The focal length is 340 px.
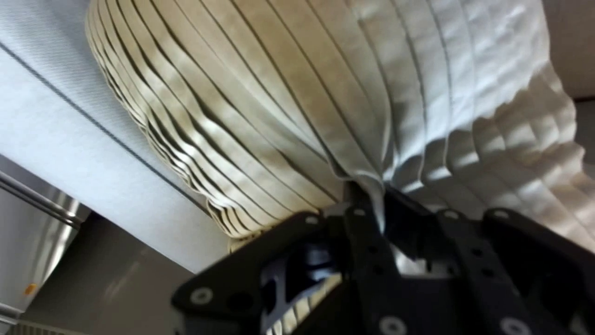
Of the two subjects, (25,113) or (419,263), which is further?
(25,113)

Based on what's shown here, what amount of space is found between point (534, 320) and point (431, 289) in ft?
0.078

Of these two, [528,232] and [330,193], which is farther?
[330,193]

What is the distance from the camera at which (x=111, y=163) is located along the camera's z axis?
383 millimetres

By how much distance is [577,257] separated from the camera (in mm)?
101

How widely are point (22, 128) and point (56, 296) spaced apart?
3.087 ft

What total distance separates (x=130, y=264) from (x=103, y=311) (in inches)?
5.34

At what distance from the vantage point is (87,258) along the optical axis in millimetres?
1117

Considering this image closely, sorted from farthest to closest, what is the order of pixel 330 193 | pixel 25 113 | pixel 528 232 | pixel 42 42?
pixel 25 113 → pixel 42 42 → pixel 330 193 → pixel 528 232

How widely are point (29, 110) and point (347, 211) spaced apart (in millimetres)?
361

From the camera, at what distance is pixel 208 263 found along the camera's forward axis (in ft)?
1.837

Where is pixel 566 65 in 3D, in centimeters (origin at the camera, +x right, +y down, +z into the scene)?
(21.3, -8.2, 27.3)

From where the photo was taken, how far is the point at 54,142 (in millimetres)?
374

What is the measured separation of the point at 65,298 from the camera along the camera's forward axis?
103.1 centimetres

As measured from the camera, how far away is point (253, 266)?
0.312 feet

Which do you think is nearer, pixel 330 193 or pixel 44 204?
pixel 330 193

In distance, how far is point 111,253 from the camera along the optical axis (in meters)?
1.085

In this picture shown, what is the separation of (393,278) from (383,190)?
0.068 meters

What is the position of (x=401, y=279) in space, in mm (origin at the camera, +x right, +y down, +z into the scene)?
(26, 29, 88)

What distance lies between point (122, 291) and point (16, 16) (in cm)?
86.6

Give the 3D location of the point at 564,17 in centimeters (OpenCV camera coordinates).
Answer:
(19.2, -10.8, 24.7)

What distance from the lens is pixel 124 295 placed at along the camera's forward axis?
0.941 metres

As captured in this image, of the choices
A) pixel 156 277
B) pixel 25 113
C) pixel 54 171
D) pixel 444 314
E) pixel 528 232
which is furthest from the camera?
pixel 156 277
